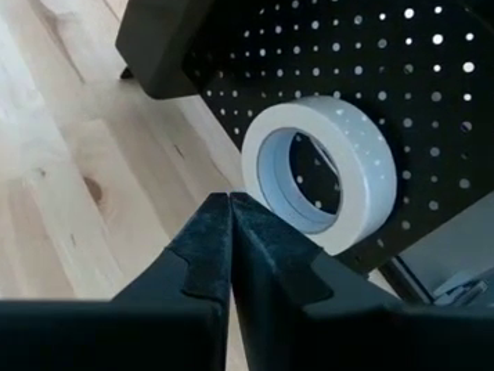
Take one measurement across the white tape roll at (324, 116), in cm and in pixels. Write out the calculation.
Actual size ≈ 11.4 cm
Edge pixels: (256, 116), (387, 214)
Size in pixels = √((387 - 256)² + (214 - 116)²) = 164 px
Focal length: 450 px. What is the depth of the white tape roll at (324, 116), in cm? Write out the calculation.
Distance from the camera = focal length × actual size / size in pixels = 450 × 11.4 / 164 = 31.3 cm
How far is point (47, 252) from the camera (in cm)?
31.5
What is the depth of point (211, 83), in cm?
41.3
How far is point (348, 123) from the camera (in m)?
0.293
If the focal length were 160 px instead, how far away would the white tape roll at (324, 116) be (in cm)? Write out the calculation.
Distance from the camera = focal length × actual size / size in pixels = 160 × 11.4 / 164 = 11.1 cm
